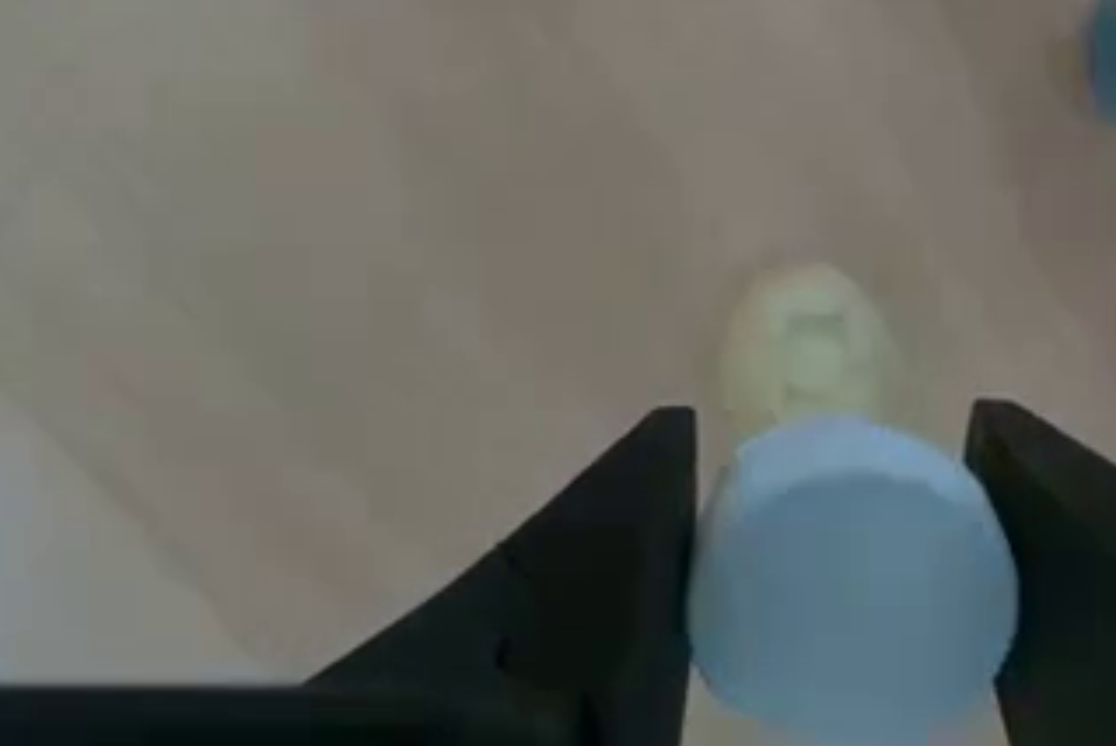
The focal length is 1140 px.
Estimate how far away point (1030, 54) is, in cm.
14.6
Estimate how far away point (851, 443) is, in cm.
8.7
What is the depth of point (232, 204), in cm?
14.3
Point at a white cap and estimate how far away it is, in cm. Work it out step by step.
Position in the image: (855, 558)
Opposite edges: (703, 522), (1005, 652)
Apparent size = sqrt((1005 - 703)^2 + (652 - 522)^2) = 329 px
Real size: about 2.5 cm
Depth = focal length * real size / apparent size = 1140 * 2.5 / 329 = 8.7 cm
